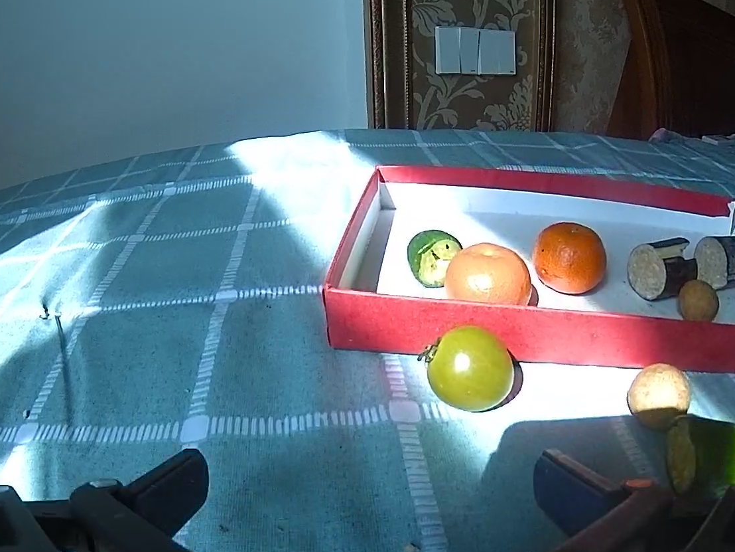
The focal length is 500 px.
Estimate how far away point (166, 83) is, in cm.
68.8
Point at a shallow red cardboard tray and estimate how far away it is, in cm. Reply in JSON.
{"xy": [364, 318], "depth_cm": 22.2}
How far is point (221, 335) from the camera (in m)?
0.250
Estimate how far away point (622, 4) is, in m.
0.878
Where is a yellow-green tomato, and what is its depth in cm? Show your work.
Location: (471, 366)
Edges: (442, 337), (498, 403)
Span in pixels = sqrt((498 - 442)^2 + (403 - 337)^2) = 87 px
Physical span: about 3.5 cm
Depth = focal length * physical span / span in pixels = 500 * 3.5 / 87 = 20.1 cm
